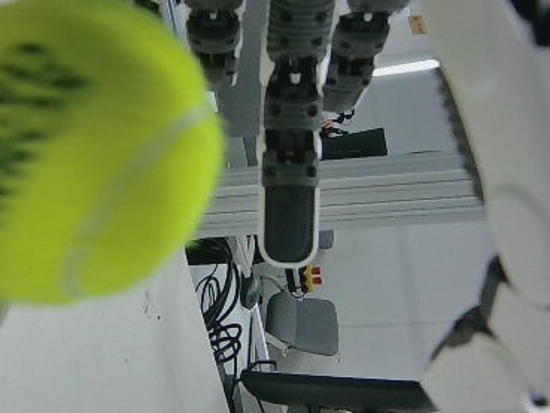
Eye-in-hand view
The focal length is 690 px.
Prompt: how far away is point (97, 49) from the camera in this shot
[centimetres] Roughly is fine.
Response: 12 cm

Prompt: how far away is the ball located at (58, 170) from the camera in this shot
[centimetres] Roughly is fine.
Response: 12 cm

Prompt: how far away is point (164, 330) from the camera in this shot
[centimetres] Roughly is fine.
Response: 61 cm

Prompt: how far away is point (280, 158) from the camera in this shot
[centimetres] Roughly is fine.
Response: 21 cm

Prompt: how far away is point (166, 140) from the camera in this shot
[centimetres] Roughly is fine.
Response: 12 cm

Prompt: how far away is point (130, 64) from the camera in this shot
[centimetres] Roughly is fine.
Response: 12 cm

